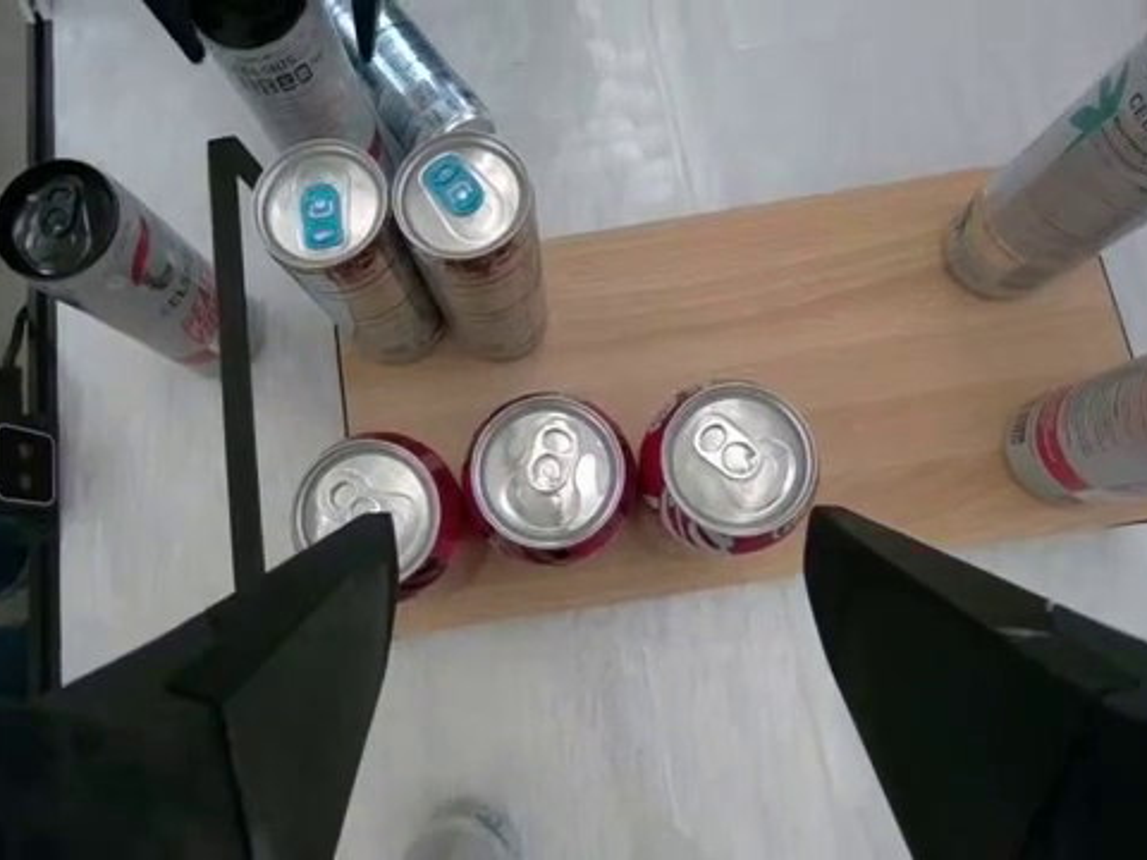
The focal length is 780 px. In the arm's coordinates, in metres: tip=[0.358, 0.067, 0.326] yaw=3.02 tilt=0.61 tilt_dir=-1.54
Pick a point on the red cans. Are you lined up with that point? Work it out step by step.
Red cans: pixel (553, 467)
Going straight down, the gripper lands at: (606, 606)
Offset right in the picture ≈ -0.018 m
Offset up in the picture ≈ 0.045 m
Picture right, in the arm's axes = (cos(yaw), sin(yaw)) = (cos(3.02), sin(3.02)) = (-0.993, 0.121)
Picture up, in the arm's axes = (-sin(yaw), cos(yaw)) = (-0.121, -0.993)
Move = offset right * picture right + offset up * picture up = -0.018 * (-0.993, 0.121) + 0.045 * (-0.121, -0.993) = (0.012, -0.047) m
New position = tip + move = (0.358, 0.067) + (0.012, -0.047) = (0.370, 0.020) m
Distance to move = sqrt(0.012^2 + (-0.047)^2) = 0.049 m
Lined up (within 0.02 m)? 0.049 >= 0.02, so no
